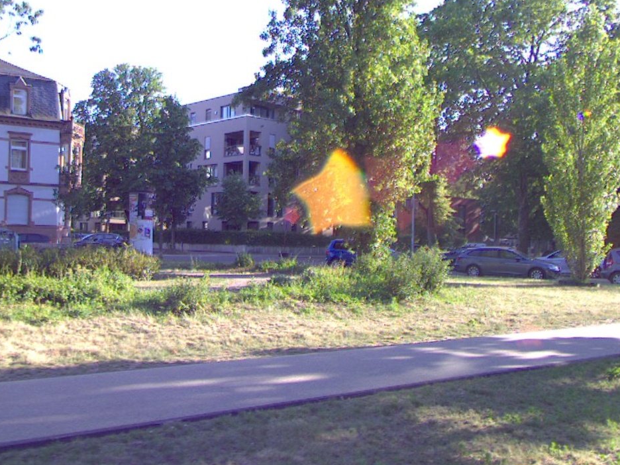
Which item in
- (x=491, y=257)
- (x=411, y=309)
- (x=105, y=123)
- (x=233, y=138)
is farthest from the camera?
(x=105, y=123)

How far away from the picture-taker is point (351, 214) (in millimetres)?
23555

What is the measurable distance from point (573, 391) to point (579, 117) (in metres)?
16.8

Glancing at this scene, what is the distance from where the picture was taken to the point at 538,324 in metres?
12.2

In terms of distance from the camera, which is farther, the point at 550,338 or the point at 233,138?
the point at 233,138

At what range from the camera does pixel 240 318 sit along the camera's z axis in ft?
32.1

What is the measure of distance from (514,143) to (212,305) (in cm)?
3202

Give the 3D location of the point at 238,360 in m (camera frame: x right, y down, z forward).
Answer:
(-0.79, 1.34, 7.13)

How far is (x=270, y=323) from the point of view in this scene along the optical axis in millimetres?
9739

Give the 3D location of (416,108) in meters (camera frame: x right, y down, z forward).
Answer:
(3.31, -3.83, 22.20)

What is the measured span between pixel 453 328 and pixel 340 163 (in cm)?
1259

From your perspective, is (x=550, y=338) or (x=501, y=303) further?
(x=501, y=303)

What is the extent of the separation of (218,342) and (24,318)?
258cm

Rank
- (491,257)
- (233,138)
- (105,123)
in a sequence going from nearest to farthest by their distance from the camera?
(491,257)
(233,138)
(105,123)

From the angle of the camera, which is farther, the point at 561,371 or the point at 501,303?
the point at 501,303

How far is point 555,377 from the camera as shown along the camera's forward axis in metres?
7.77

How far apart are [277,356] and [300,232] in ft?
179

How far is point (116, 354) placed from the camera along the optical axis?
23.5 feet

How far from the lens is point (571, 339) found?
1034cm

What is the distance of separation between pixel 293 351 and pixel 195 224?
5531 cm

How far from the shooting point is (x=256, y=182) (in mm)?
65725

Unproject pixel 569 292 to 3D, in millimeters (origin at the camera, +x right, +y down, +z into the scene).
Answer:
(6297, 1447, 17685)

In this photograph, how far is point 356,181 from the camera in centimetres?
2280
